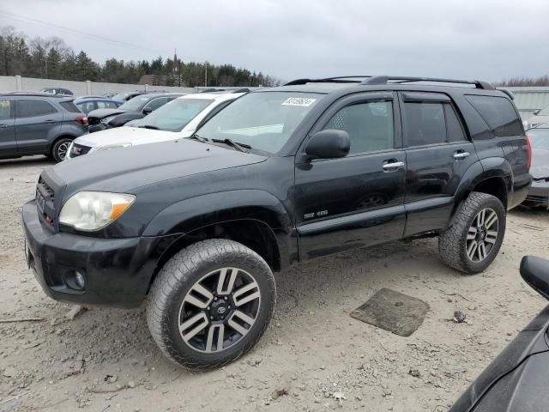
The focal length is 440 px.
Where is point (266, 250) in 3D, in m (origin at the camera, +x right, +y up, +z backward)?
(-0.06, -0.30, -3.02)

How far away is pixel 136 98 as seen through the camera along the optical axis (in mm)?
12102

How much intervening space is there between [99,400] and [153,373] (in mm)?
348

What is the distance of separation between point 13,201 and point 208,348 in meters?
5.14

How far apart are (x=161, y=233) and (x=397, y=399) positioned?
166cm

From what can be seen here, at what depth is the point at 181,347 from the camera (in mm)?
2582

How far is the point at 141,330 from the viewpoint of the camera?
3193 mm

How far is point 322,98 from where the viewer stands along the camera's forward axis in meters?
3.29

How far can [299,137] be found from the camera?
3064 mm

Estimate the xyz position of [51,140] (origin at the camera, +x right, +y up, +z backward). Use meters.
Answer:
(-4.87, 1.43, -9.63)

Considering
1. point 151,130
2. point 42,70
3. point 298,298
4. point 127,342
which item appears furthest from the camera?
point 42,70

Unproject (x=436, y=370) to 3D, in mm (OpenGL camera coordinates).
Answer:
(1034, -1051, -2818)

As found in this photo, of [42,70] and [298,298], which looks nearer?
[298,298]

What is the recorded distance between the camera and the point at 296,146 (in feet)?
9.95

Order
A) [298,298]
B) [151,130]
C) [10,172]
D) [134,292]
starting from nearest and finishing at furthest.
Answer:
[134,292]
[298,298]
[151,130]
[10,172]

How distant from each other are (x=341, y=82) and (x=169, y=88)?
42.9 metres

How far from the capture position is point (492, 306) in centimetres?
368

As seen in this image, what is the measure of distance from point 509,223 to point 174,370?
5.44m

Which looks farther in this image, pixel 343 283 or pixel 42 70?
pixel 42 70

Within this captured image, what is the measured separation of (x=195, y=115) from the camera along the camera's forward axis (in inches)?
272

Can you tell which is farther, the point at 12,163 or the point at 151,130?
the point at 12,163

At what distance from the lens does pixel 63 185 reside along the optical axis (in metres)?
2.63

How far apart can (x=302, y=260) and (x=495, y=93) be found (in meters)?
2.96
